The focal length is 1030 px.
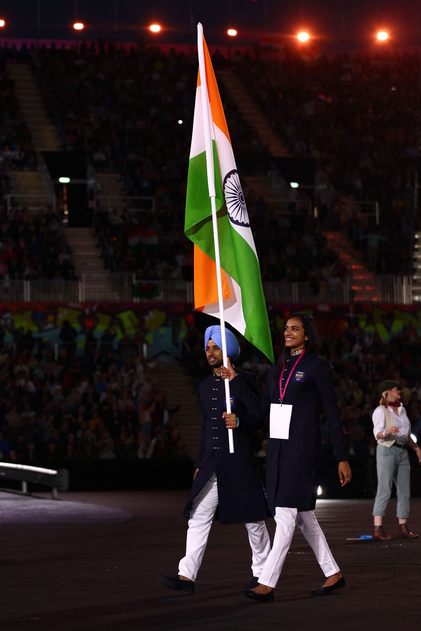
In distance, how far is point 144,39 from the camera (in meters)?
39.1

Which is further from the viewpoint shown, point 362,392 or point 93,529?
point 362,392

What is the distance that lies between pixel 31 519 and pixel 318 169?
20.2 meters

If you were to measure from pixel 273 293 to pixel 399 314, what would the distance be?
11.4 ft

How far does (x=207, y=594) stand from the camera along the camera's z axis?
24.2 feet

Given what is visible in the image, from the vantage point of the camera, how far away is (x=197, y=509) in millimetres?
7426

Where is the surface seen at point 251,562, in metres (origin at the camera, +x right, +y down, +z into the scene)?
(0.38, 2.26, 9.39)

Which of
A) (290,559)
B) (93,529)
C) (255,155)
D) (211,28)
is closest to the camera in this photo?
(290,559)

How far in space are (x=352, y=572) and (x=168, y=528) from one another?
476 cm

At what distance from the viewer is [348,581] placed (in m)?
7.97

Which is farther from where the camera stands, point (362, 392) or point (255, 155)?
point (255, 155)

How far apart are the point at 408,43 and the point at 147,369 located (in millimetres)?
21532

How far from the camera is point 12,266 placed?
25406 mm

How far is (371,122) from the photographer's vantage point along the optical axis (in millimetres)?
35281

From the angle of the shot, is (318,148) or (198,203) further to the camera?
(318,148)

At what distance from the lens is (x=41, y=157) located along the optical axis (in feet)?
102

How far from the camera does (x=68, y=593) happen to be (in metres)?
7.45

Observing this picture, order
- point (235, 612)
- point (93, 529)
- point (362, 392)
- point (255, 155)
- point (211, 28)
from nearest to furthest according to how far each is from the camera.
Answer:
point (235, 612) → point (93, 529) → point (362, 392) → point (255, 155) → point (211, 28)

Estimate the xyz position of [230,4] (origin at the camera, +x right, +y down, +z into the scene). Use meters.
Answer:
(0.78, -12.36, 40.72)

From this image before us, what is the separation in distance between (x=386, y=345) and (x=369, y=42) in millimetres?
18249

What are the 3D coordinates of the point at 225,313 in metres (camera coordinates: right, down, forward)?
(0.12, -0.02, 8.00)

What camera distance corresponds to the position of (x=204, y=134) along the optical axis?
318 inches

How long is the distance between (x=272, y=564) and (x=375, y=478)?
41.0ft
